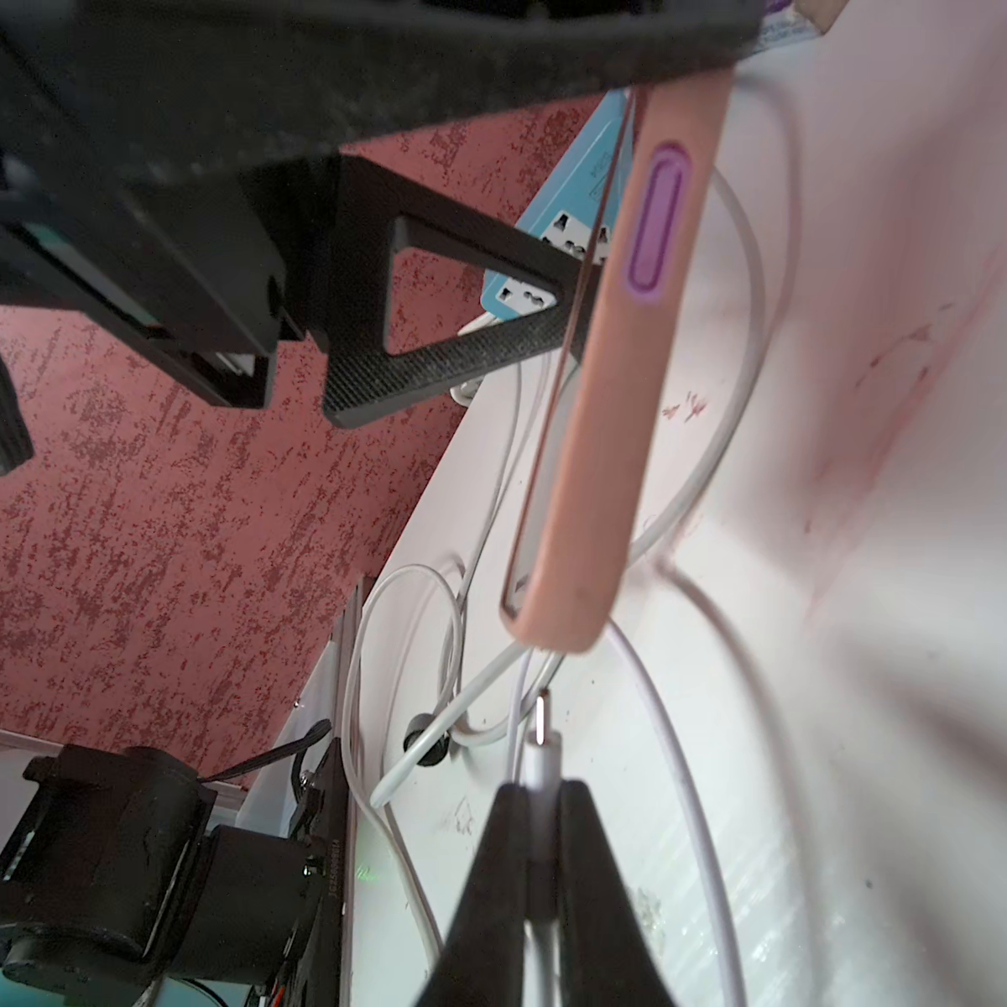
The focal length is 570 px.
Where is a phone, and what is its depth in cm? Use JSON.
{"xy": [660, 194], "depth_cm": 7.3}
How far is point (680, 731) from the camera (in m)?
0.151
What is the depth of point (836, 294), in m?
0.160
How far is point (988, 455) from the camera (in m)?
0.110
